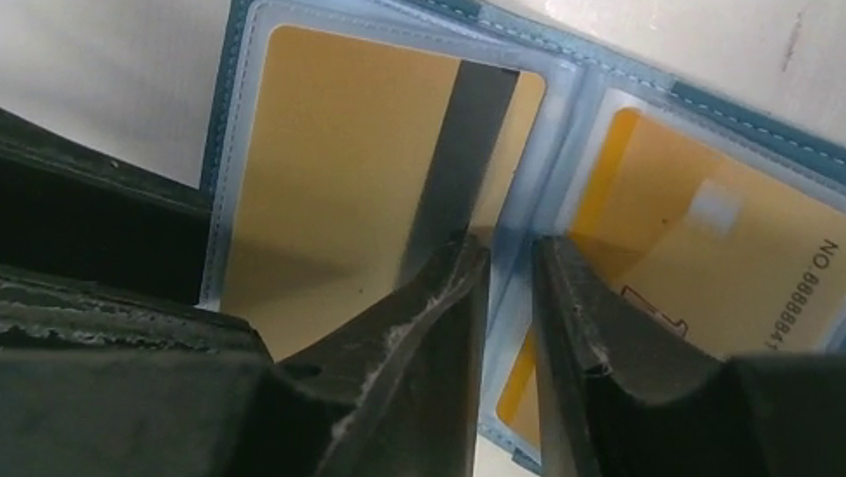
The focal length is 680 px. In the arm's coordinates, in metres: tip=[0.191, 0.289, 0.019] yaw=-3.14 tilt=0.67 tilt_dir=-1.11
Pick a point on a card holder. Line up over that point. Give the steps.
Card holder: pixel (754, 235)
Spot straight below the gripper: (512, 246)
Offset right in the picture: about 0.050 m
Offset up in the picture: about 0.009 m
Picture right, in the arm's axes = (cos(yaw), sin(yaw)) = (cos(-3.14), sin(-3.14)) = (-1.000, -0.002)
Picture up, in the arm's axes = (-sin(yaw), cos(yaw)) = (0.002, -1.000)
Move = offset right * picture right + offset up * picture up = 0.050 * (-1.000, -0.002) + 0.009 * (0.002, -1.000) = (-0.050, -0.009) m
Target = tip + move = (0.191, 0.289) + (-0.050, -0.009) = (0.141, 0.280) m
Length of the move = sqrt((-0.050)^2 + (-0.009)^2) = 0.051 m
Already lined up (within 0.02 m)? 0.051 >= 0.02, so no
